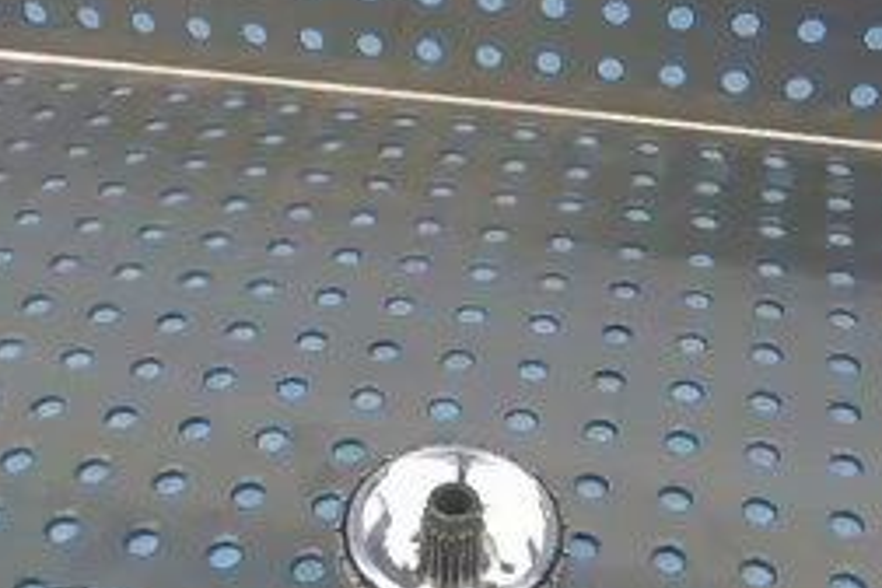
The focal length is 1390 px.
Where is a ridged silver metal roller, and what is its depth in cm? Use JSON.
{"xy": [453, 530], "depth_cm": 21.5}
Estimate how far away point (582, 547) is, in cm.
26.1
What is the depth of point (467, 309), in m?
0.311
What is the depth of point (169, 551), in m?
0.258
